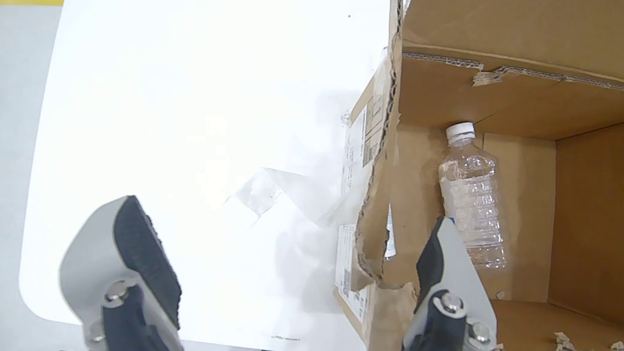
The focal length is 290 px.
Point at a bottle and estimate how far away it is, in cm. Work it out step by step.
Position in the image: (468, 170)
Endpoints: (443, 200), (499, 193)
Size in the image = √((499 - 443)² + (200 - 193)²) = 56 px
True size ≈ 6.5 cm
Distance = focal length · true size / size in the image = 290 · 6.5 / 56 = 33.7 cm
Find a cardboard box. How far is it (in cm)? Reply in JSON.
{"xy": [543, 27], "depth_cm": 18.1}
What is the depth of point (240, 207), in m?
0.371
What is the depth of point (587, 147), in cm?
32.6
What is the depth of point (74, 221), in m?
0.365
